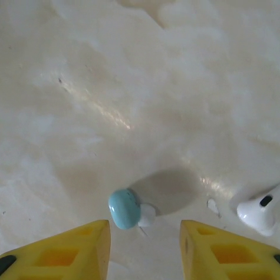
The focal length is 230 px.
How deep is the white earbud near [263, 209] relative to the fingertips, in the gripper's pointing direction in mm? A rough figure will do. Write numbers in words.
twenty-one millimetres
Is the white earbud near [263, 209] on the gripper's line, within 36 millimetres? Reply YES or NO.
NO
